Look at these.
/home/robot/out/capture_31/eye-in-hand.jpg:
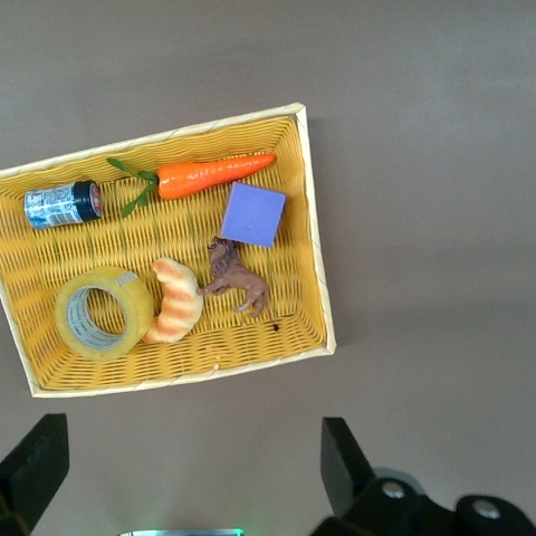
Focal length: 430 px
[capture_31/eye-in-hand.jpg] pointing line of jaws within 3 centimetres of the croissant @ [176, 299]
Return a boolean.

False

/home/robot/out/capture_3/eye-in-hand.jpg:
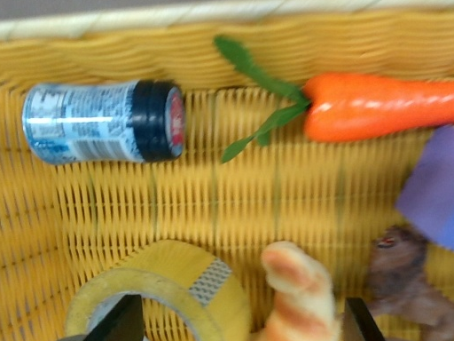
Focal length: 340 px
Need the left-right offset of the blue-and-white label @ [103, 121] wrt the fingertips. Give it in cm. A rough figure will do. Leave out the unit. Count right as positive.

-8

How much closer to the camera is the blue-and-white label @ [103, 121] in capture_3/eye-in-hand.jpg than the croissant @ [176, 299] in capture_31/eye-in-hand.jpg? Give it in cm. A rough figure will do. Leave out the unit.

35

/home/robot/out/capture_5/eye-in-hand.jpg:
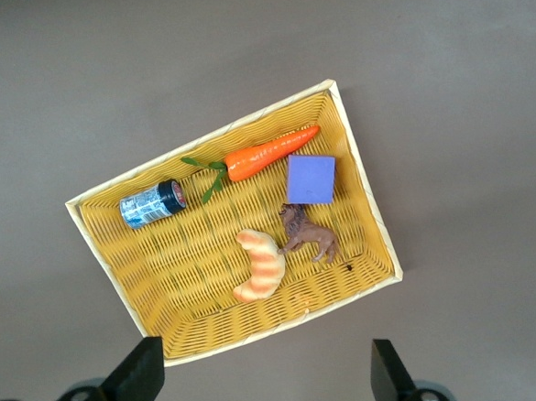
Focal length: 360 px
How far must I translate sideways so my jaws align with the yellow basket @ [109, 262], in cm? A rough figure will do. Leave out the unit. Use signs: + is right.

-25

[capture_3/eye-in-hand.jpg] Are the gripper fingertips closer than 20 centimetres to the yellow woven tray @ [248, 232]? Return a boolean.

True

